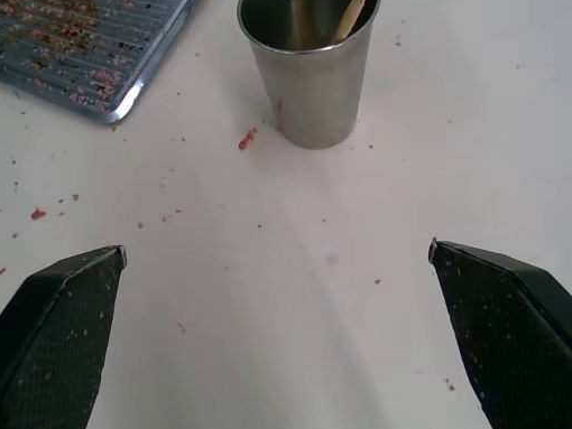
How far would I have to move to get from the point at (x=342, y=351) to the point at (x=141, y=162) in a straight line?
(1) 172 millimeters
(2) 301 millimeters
(1) 172 millimeters

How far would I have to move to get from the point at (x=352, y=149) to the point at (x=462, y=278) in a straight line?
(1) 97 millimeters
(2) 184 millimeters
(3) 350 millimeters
(2) 184 millimeters

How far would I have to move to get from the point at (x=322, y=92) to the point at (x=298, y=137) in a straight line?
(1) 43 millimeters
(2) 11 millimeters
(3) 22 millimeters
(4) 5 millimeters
(1) 43 millimeters

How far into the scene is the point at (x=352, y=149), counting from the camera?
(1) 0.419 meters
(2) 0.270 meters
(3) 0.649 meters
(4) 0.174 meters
(2) 0.270 meters

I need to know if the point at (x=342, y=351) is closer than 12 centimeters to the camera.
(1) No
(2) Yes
(1) No

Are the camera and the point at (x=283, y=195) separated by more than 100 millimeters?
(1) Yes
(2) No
(1) Yes

